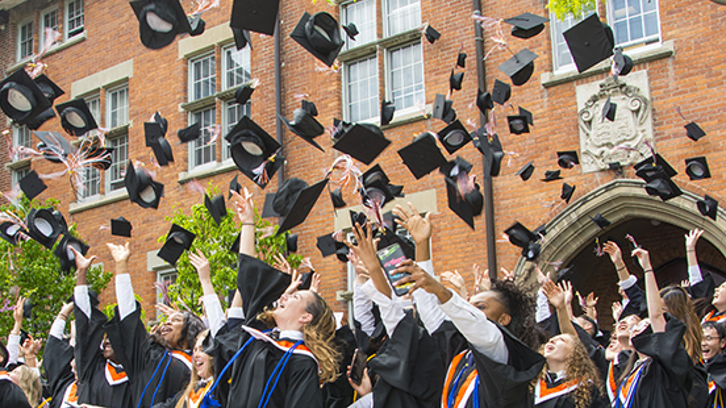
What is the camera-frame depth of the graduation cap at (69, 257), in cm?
690.6
